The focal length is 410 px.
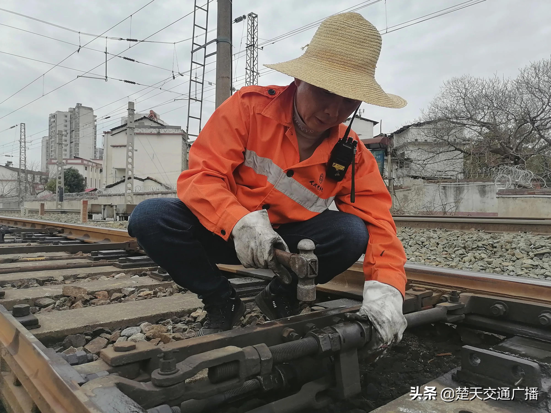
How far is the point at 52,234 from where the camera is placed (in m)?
7.04

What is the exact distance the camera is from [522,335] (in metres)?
1.79

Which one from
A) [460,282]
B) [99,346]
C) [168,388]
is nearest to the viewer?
[168,388]

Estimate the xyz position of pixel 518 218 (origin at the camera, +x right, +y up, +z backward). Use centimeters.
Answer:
(443, -22, -739)

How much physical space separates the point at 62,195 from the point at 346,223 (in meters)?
29.6

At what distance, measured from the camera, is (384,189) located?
2113 mm

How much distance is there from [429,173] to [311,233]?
75.2 feet

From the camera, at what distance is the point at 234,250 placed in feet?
6.83

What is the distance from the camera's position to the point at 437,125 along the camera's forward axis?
23062mm

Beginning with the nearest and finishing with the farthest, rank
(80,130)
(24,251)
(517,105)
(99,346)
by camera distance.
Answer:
(99,346), (24,251), (517,105), (80,130)

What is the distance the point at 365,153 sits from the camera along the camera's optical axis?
218 centimetres

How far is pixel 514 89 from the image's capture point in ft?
67.6

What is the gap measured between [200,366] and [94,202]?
28525mm

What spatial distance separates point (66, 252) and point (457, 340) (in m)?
4.40

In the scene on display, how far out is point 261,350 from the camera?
119cm

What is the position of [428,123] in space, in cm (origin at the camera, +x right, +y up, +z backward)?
(891, 482, -2364)

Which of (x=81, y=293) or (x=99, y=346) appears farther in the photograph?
(x=81, y=293)

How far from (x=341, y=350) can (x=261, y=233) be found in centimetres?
49

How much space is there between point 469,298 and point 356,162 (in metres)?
0.88

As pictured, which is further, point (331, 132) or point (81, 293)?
point (81, 293)

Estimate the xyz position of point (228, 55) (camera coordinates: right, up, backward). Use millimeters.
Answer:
(-925, 2995, -8070)

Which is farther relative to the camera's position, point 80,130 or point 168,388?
point 80,130

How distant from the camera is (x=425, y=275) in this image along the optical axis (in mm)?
2508
